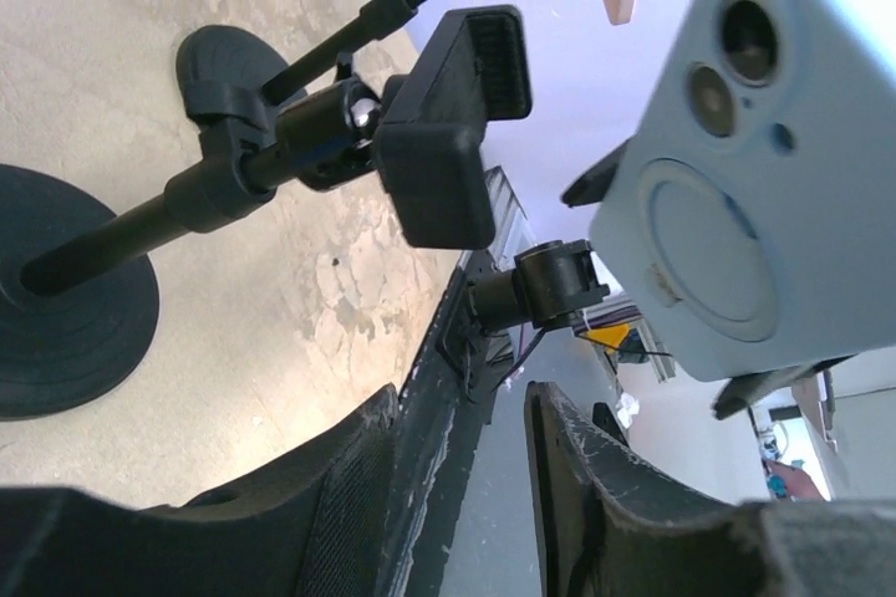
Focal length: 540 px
To slide the phone away from the centre of the photo, which side of it should you push on, right or left?
(A) left
(B) right
(A)

If I widen the canvas only on the side where the phone lies relative to the gripper, do I extend the left or right edge?
(A) left
(B) right
(B)

